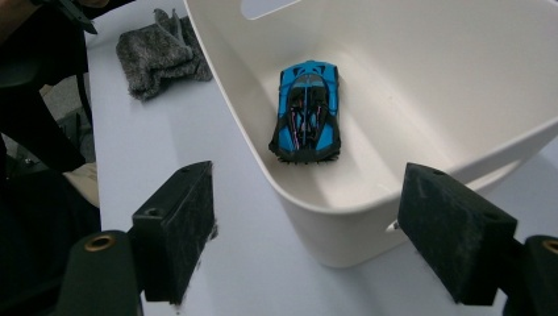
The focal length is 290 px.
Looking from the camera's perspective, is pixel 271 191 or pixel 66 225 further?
pixel 66 225

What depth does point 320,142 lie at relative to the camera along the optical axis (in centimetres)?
26.8

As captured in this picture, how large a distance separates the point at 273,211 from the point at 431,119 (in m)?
0.185

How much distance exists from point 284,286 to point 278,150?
11.8cm

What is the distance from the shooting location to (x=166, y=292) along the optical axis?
0.222ft

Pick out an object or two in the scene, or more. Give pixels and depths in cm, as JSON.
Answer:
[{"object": "blue toy car", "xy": [307, 109], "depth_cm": 29.1}]

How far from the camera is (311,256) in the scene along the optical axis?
24.9 centimetres

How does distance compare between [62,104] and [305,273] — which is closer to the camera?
[305,273]

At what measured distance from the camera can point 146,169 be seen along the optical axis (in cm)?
33.3

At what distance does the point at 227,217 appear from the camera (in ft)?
0.926

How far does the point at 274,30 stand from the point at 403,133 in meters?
0.180

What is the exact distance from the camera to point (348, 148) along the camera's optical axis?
0.983ft

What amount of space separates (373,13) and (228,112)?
0.202 m

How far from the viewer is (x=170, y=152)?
340 mm

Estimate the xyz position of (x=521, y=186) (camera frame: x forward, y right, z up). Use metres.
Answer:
(0.248, 0.213, -0.025)

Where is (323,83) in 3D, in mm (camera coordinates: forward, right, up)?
(313, 49, 81)

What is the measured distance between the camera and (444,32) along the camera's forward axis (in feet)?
0.827

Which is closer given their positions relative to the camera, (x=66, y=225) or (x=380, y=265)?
(x=380, y=265)
